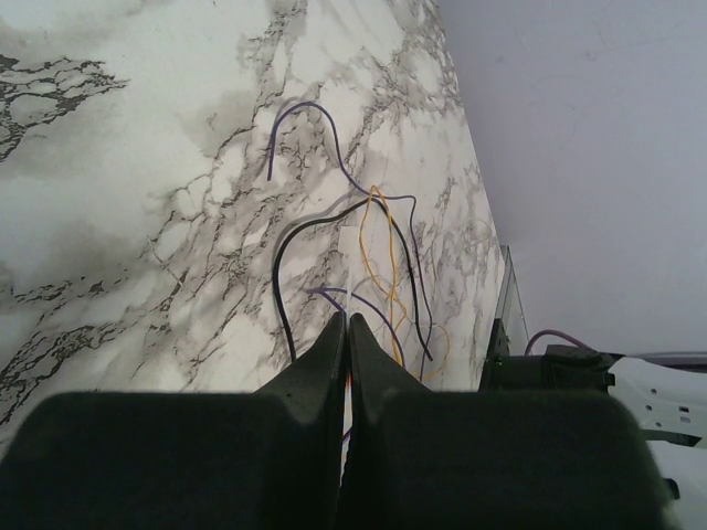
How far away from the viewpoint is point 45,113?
0.134m

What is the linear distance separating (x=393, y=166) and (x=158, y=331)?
10.38 inches

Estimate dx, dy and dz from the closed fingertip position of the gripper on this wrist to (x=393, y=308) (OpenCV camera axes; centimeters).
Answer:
(3.7, 1.4, 18.4)

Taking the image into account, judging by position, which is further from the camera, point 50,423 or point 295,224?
point 295,224

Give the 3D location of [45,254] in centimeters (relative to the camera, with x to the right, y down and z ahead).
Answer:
(-9.2, -0.4, 12.9)

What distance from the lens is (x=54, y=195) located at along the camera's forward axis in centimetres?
13.3

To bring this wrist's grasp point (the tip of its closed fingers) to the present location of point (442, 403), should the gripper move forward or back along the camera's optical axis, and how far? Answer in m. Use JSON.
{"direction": "back", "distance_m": 0.116}

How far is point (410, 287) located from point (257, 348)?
191 millimetres

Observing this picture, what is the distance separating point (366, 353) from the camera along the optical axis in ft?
0.340

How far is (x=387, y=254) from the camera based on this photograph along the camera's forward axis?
1.105 feet

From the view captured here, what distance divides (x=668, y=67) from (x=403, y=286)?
0.543 meters

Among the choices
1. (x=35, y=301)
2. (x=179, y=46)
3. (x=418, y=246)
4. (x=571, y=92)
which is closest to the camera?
(x=35, y=301)

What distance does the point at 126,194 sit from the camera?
0.154 metres

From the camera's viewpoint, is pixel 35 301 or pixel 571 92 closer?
pixel 35 301

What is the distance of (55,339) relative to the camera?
0.128 meters

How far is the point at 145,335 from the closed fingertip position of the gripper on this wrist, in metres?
0.068

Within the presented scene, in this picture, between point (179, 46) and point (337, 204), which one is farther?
point (337, 204)

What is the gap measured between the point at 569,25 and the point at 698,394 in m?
0.509

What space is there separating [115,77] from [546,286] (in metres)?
0.807

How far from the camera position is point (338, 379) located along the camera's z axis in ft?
0.294

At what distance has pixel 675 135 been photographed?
622 mm

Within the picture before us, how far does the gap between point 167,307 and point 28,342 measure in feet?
0.154

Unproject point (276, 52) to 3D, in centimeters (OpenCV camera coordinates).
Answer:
(-4.4, -12.3, 24.6)

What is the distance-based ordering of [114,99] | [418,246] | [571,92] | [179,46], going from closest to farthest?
[114,99]
[179,46]
[418,246]
[571,92]

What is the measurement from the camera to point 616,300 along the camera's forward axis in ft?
2.546

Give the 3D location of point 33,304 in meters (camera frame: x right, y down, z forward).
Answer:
(-0.093, 0.011, 0.124)

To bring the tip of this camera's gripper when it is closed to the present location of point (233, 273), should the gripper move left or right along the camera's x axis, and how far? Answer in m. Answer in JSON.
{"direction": "left", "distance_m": 0.048}
